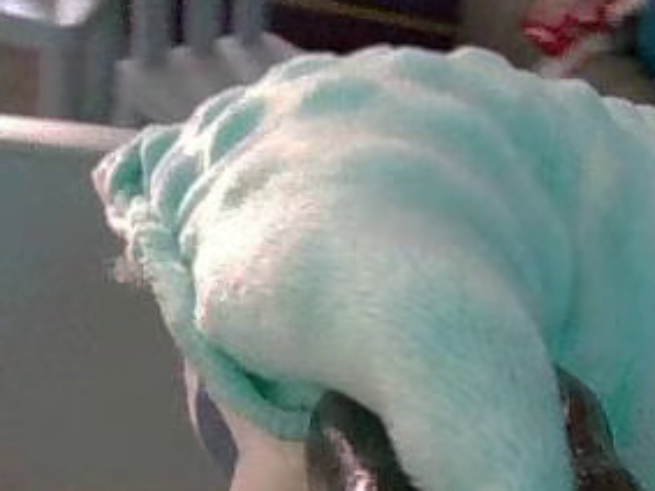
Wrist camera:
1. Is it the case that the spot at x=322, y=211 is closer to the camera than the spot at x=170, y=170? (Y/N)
Y
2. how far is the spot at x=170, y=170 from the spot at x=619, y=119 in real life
68 millimetres
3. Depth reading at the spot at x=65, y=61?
1376 millimetres
